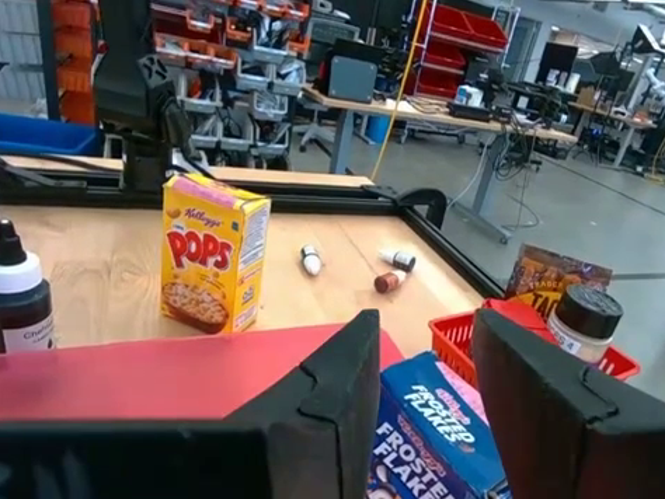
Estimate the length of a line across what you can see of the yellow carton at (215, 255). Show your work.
Physical size ≈ 8.0 cm
Edges: (163, 249), (263, 261)
Apparent size = √((263 - 163)² + (261 - 249)²) = 101 px
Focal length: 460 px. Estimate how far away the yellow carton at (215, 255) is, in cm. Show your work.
Distance = focal length × physical size / apparent size = 460 × 8.0 / 101 = 36.4 cm
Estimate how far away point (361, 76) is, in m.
2.20
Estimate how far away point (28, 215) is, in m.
0.50
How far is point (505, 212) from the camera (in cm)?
367.7
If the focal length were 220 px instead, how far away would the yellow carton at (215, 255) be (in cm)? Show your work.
Distance = focal length × physical size / apparent size = 220 × 8.0 / 101 = 17.4 cm
